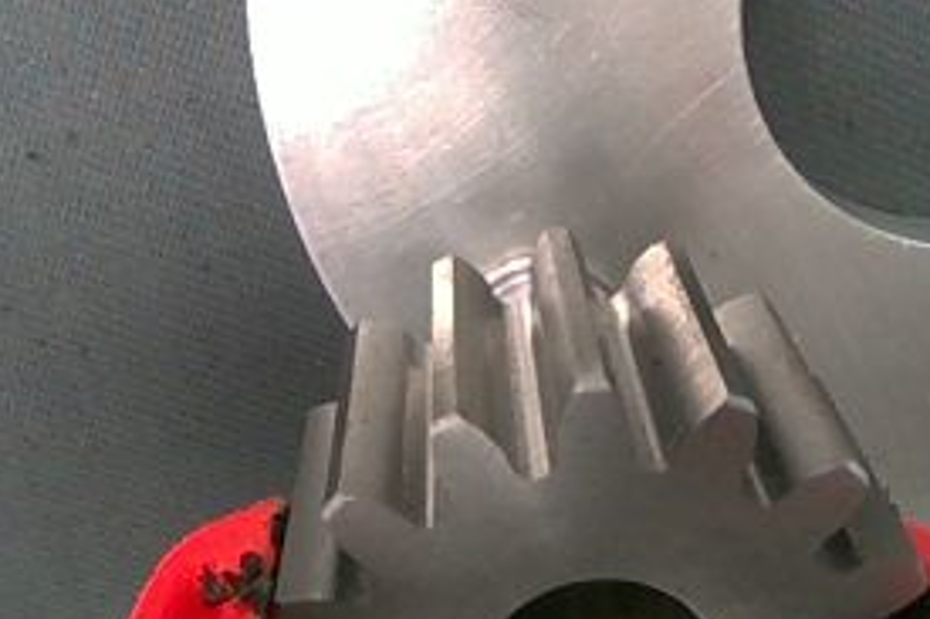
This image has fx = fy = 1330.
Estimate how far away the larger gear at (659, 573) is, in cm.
8.1
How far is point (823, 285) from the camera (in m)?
0.13
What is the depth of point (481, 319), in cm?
9.5
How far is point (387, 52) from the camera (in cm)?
11.8
